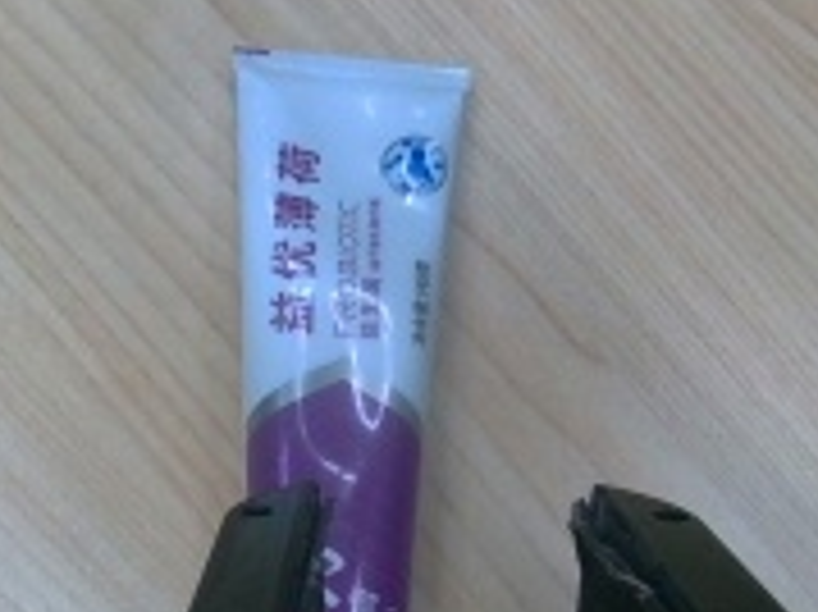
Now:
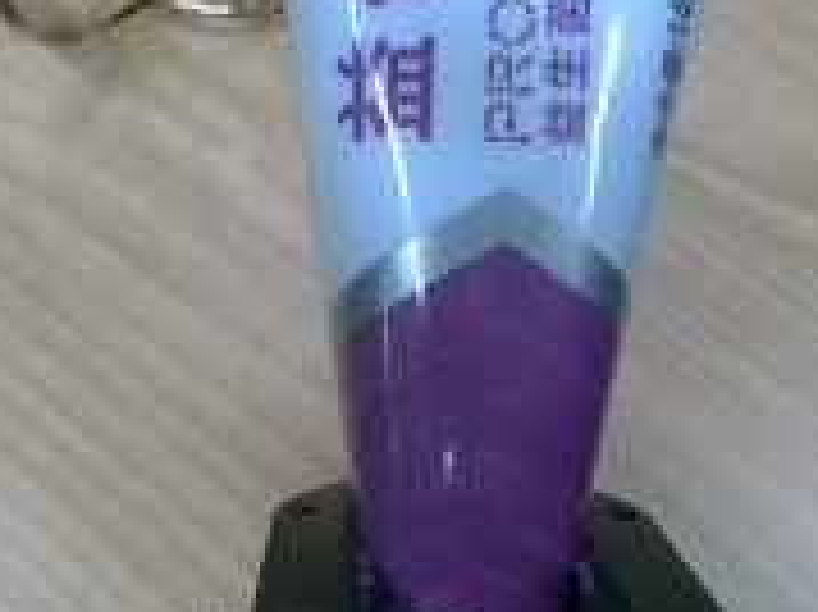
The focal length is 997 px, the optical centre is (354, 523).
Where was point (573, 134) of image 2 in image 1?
moved
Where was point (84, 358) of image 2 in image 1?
[177, 109]
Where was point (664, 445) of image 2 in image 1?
[704, 275]
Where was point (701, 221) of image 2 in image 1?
[773, 69]
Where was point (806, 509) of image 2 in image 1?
out of view
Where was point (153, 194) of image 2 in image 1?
out of view
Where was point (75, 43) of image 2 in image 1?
out of view
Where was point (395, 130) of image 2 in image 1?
moved
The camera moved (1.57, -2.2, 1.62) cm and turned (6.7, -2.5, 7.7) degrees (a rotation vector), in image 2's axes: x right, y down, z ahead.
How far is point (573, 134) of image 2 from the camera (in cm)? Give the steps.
Same point in image 1: it moved, so can't triangulate
Depth by eye ≈ 7.2 cm
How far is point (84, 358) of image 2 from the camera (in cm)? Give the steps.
Same point in image 1: (177, 109)
Lens distortion: small
With the camera's turn undone = (177, 109) rotated by (-6.7, 2.5, -7.7) degrees = (184, 265)
Shift in x = 184 - 84 = 100 px
Pixels from centre = 184 - 354 = -170 px
Depth = (focal length * move right - pixels from centre * move ahead) / shift = (997 * 1.57 - (-170) * 1.62) / 100 = (1565.29 - (-275.4)) / 100 = 1840.69 / 100 = 18.4 cm
